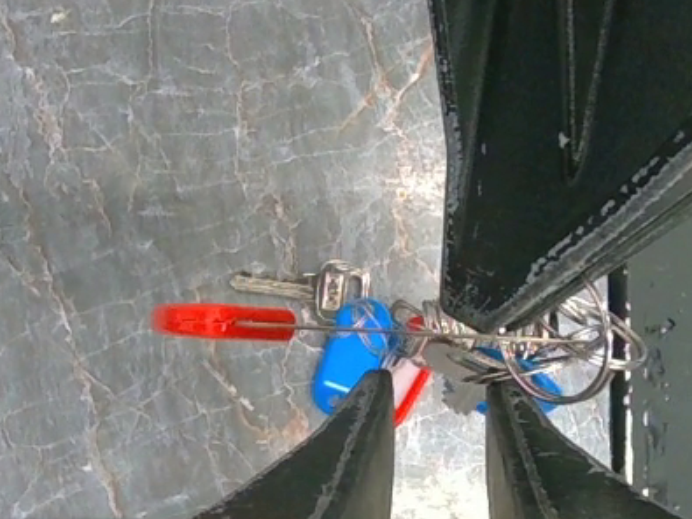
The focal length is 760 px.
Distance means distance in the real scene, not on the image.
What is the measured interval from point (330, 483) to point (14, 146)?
0.25m

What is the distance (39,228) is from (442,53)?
226 mm

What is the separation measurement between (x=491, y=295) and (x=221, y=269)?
0.648 feet

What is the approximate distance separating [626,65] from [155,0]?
0.26m

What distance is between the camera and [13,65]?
0.990 ft

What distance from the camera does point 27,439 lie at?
28.9 cm

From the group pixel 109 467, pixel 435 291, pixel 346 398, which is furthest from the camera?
pixel 435 291

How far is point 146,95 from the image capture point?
307 mm

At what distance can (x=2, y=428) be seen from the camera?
0.947ft

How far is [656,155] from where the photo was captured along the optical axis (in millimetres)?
86

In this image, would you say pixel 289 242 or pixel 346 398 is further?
pixel 289 242

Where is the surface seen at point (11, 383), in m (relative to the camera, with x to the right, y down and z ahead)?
(-0.120, 0.045, 0.291)

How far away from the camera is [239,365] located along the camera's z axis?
0.30m

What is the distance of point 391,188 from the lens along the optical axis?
1.032 ft

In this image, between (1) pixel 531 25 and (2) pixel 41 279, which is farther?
(2) pixel 41 279

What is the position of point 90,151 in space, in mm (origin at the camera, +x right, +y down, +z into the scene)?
(-95, -40, 302)

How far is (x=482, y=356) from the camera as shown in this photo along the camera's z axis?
143mm

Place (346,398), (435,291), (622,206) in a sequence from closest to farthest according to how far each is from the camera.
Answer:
(622,206) → (346,398) → (435,291)

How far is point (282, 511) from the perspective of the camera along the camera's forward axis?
0.08 metres

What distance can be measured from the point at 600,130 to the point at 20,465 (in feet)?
0.85

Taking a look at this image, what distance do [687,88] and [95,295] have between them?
0.826 feet

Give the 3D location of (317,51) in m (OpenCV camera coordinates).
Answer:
(-0.010, -0.084, 0.317)

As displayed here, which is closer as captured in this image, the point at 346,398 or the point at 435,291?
the point at 346,398
